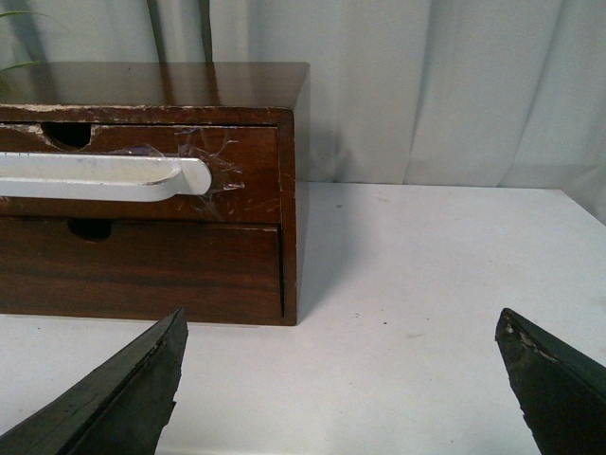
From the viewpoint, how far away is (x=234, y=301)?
0.35 m

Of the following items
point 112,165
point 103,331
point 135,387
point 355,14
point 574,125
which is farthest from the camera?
point 574,125

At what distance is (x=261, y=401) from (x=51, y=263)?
22.8 cm

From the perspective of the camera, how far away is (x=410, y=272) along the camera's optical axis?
0.46m

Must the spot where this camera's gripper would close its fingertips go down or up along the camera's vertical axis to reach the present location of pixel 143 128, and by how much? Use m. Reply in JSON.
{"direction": "up", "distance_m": 0.098}

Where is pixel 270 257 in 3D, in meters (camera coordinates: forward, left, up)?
(0.322, 0.028, -0.022)

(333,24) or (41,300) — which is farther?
(333,24)

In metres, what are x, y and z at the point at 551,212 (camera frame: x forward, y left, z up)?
(0.577, -0.383, 0.029)

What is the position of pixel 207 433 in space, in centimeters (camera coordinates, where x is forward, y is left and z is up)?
(28.3, 7.2, -15.3)

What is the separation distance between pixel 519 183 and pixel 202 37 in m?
0.57

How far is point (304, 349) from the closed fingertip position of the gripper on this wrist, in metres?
0.27

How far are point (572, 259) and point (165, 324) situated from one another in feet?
1.79

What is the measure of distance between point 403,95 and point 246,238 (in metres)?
0.40

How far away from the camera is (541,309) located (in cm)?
40.1

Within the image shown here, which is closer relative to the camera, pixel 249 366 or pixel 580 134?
pixel 249 366

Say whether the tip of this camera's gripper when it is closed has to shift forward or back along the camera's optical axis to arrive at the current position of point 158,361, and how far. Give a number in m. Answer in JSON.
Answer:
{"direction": "back", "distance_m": 0.018}

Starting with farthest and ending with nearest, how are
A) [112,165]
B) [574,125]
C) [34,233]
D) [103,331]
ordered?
[574,125], [103,331], [34,233], [112,165]

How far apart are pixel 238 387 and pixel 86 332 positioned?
6.67 inches

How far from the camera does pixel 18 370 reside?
0.33 meters

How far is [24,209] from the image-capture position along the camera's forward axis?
315mm

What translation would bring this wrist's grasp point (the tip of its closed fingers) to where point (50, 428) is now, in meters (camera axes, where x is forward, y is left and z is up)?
(-0.040, 0.049, -0.010)

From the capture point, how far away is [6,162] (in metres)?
0.29

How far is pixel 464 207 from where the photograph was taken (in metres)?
0.59

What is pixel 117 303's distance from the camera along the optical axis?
0.36m

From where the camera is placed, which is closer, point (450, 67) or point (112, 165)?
point (112, 165)

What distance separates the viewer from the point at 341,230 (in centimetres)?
53.6

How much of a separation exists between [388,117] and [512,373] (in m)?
0.56
